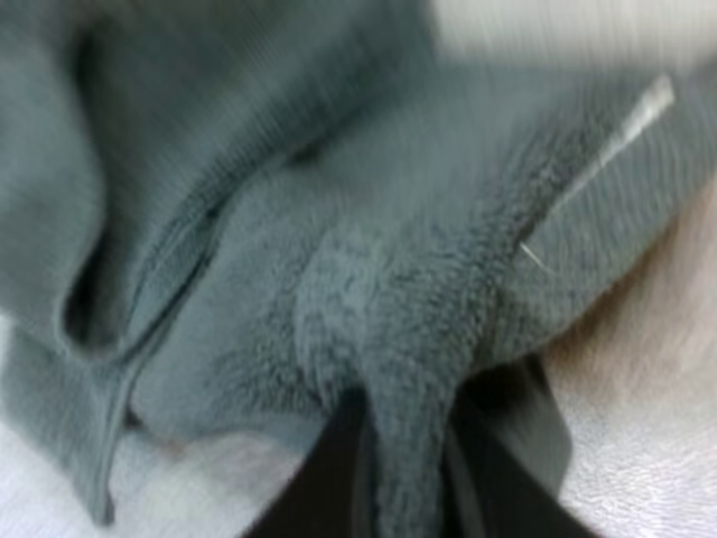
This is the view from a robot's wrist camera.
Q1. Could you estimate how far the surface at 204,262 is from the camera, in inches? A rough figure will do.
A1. The surface at 204,262 sits about 6 inches away.

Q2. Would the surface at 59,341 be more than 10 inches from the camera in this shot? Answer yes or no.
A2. no

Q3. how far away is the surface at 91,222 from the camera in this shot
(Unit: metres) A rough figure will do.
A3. The camera is 0.17 metres from the surface at 91,222.

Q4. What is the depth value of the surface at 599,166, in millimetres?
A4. The surface at 599,166 sits about 116 millimetres away.

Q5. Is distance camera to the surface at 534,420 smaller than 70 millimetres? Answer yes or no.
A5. no

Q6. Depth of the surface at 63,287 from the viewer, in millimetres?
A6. Approximately 169 millimetres.

